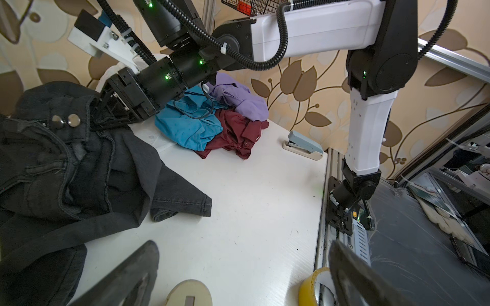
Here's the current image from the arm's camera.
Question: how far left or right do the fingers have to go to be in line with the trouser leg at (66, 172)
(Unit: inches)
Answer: It comes to 9.2 inches left.

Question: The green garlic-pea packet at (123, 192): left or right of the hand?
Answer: I don't see any green garlic-pea packet in this image.

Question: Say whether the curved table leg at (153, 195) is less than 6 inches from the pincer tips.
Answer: I can't answer that: there isn't a curved table leg in the photo.

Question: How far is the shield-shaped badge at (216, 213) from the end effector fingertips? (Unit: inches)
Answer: No shield-shaped badge in view, so I can't say.

